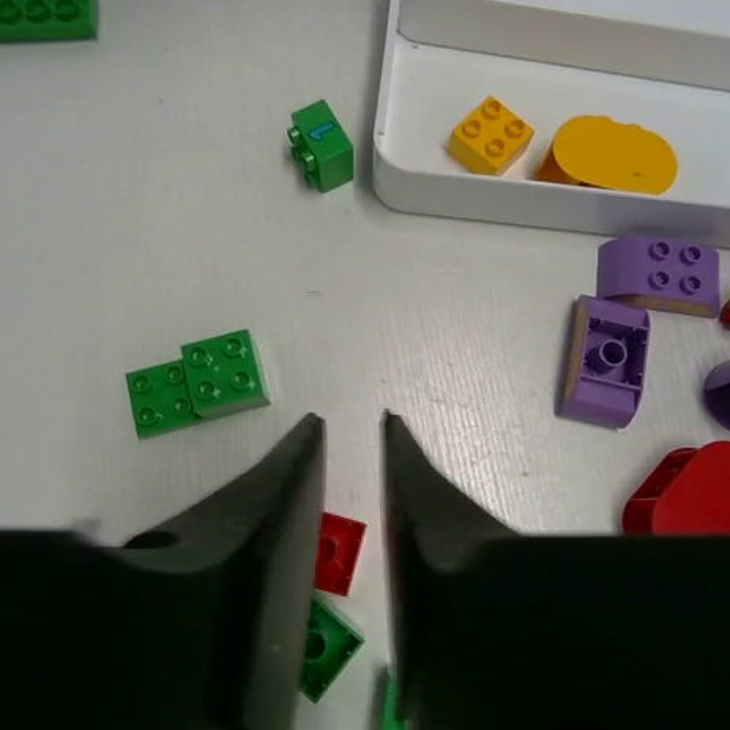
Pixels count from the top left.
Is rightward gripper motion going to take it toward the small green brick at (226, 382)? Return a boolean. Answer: False
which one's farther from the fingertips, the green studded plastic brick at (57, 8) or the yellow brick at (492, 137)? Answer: green studded plastic brick
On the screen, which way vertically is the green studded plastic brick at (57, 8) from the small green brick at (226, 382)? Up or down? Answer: up
